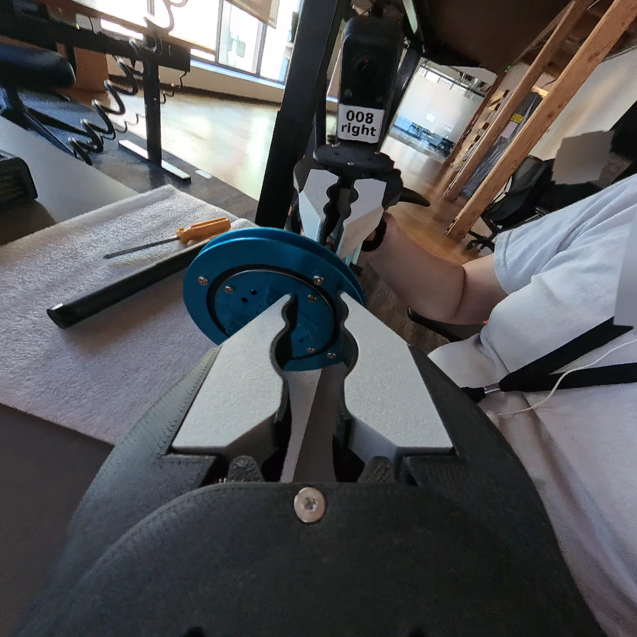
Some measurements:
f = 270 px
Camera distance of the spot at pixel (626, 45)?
approximately 349.2 centimeters
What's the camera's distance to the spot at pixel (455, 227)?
approximately 320.3 centimeters
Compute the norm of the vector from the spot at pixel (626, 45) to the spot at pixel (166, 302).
approximately 636.3 centimeters
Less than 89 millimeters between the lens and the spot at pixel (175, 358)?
no
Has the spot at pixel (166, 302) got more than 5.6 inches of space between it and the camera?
yes
